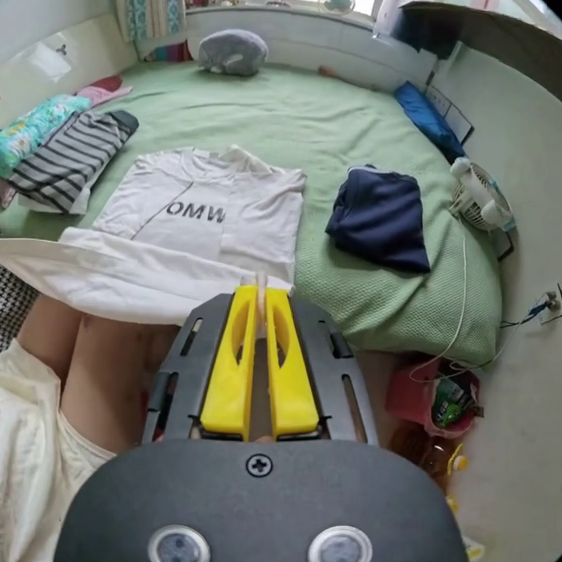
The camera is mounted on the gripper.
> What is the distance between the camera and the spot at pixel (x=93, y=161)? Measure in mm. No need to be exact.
475
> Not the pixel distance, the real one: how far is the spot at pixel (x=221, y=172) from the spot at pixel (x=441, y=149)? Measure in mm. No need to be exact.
1164
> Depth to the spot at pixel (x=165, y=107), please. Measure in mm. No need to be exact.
776
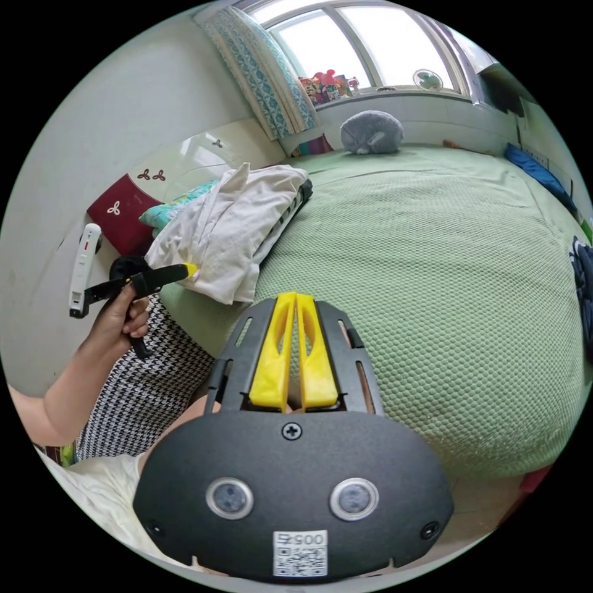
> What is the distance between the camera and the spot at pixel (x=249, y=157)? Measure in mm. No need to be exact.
1236
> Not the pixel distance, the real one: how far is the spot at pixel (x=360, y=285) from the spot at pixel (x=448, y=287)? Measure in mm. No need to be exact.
139
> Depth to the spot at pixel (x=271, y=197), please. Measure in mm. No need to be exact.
369
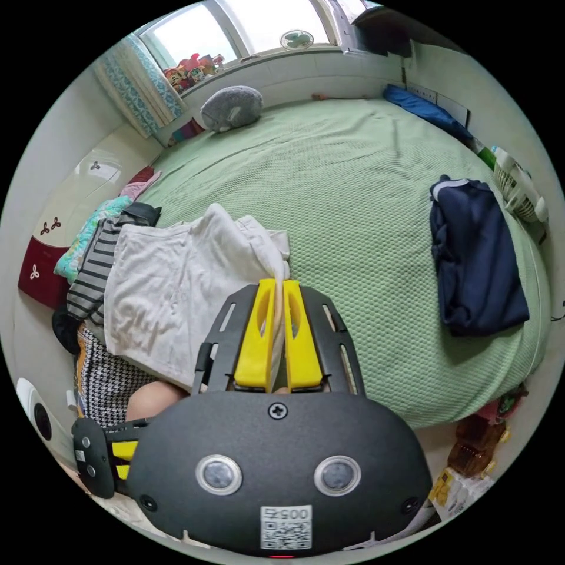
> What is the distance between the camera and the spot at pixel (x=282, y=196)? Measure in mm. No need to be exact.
343
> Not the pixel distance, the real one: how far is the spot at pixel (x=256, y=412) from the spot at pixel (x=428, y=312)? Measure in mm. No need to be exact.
278
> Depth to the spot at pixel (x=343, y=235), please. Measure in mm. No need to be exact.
264
